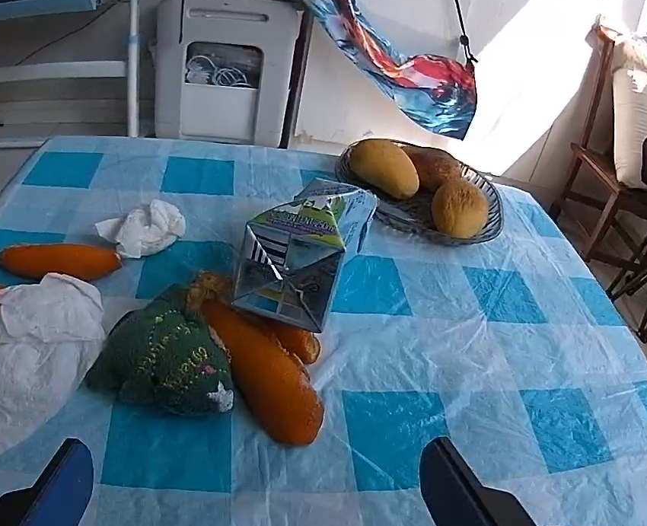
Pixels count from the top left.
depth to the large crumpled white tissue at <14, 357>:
175 mm
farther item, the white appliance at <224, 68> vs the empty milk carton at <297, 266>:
The white appliance
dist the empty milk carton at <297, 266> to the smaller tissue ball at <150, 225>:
122 mm
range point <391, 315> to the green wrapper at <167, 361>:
141 mm
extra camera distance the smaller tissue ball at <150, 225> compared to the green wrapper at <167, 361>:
89 mm
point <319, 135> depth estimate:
1300 mm
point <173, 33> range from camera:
1040 mm
